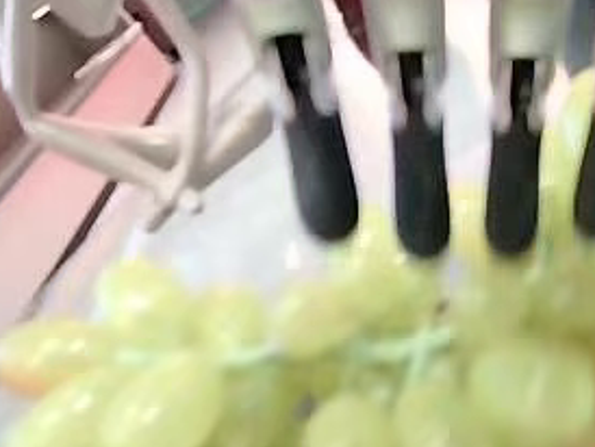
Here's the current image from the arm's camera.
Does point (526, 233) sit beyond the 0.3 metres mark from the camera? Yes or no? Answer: No.
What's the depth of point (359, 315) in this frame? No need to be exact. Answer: 0.16 metres.
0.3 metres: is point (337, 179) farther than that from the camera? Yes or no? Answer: No.
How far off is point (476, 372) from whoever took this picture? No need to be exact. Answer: 0.15 metres.
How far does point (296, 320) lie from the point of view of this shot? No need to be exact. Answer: 0.16 metres.
